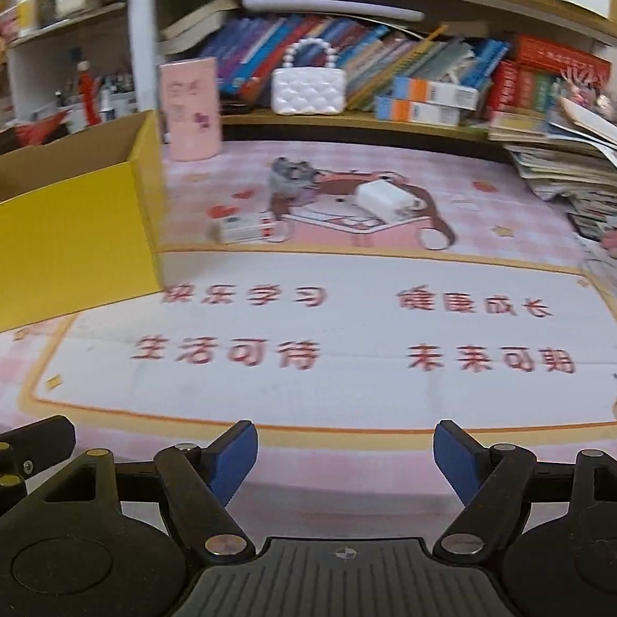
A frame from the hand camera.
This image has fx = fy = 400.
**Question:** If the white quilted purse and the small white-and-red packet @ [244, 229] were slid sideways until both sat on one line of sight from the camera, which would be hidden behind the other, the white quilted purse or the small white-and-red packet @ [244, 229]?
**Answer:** the white quilted purse

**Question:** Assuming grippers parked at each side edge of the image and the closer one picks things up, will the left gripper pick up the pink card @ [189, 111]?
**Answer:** yes

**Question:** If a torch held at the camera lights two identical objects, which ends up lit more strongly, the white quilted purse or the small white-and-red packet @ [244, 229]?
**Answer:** the small white-and-red packet

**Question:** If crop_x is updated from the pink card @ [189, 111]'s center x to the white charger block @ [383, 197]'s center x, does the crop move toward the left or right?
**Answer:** right

